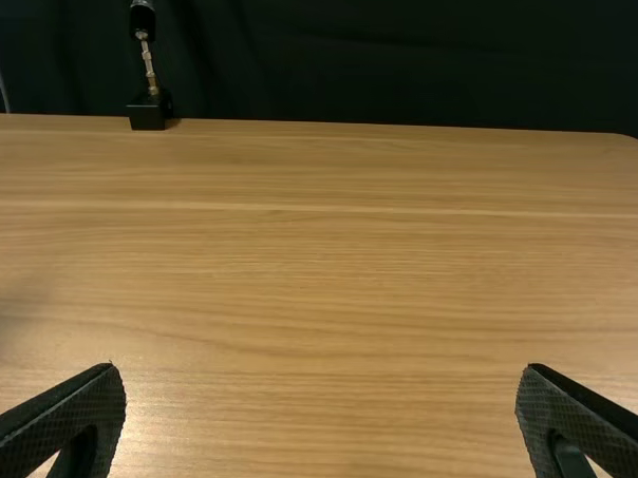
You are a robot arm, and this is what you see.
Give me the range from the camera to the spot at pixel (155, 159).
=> 49.1 cm
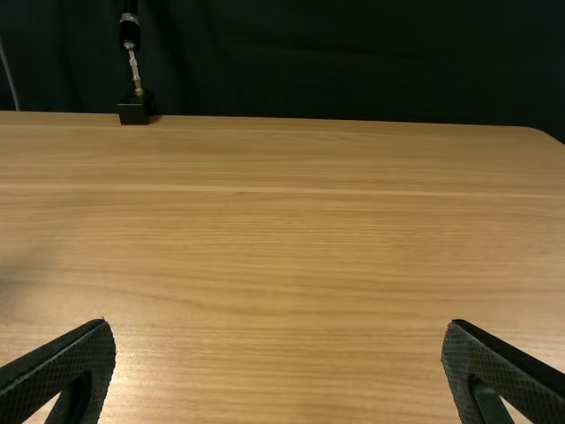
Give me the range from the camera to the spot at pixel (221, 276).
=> 30.3 cm
